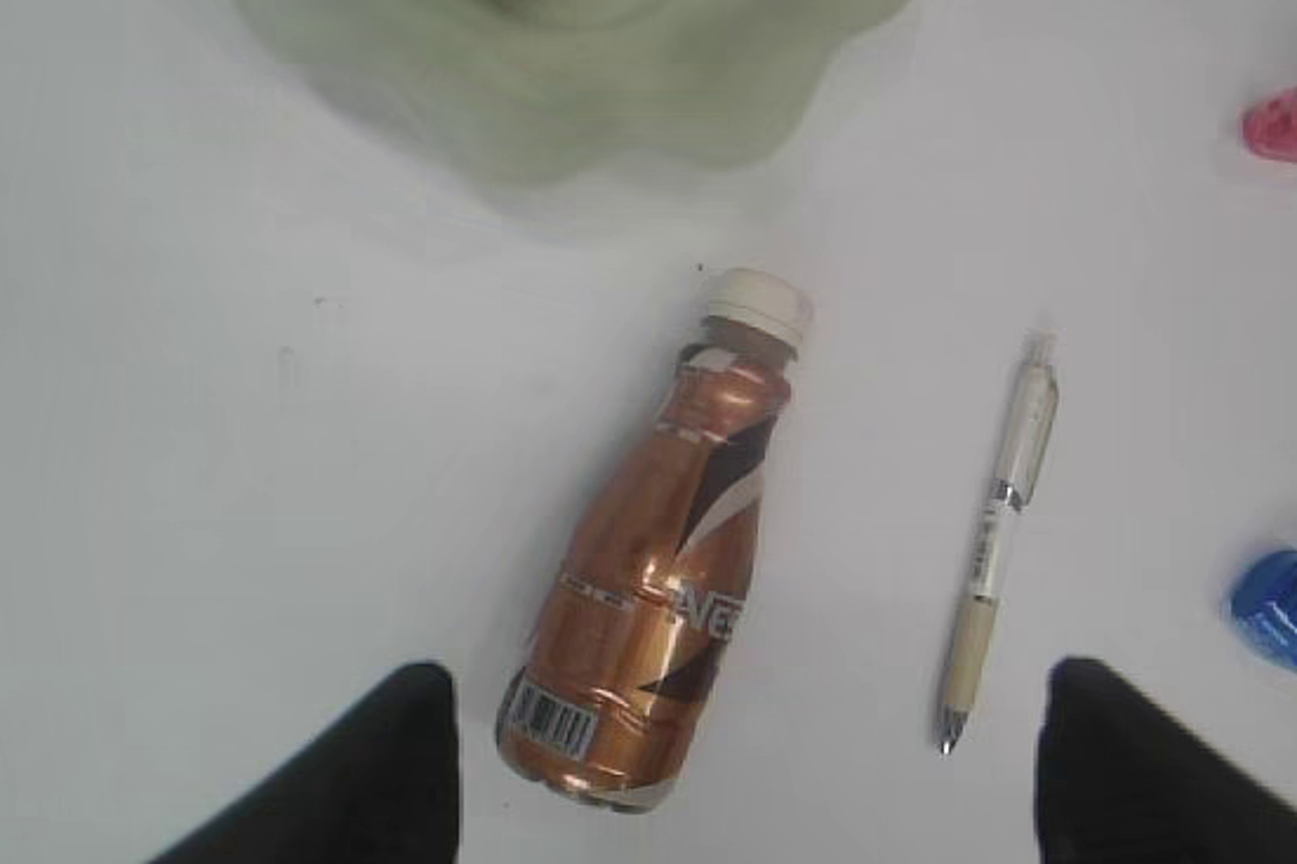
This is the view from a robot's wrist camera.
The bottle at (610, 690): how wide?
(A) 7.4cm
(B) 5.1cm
(B)

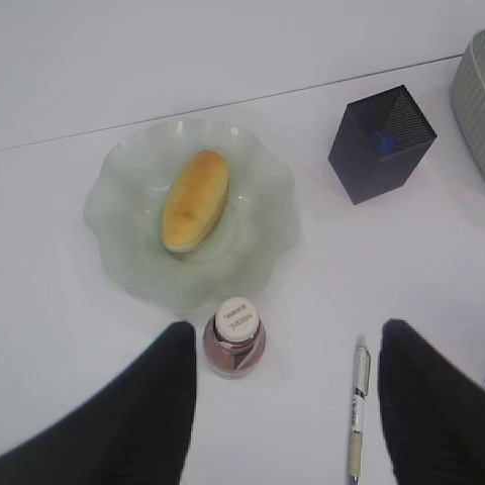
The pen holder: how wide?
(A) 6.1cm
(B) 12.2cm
(B)

